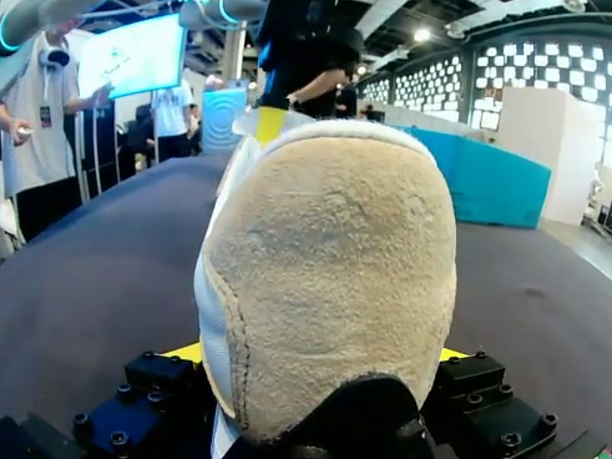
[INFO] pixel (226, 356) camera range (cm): 6
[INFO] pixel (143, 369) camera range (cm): 7
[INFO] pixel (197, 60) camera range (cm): 491
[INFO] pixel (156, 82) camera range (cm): 149
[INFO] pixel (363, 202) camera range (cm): 6
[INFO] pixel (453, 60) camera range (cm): 527
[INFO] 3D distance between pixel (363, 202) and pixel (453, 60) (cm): 806
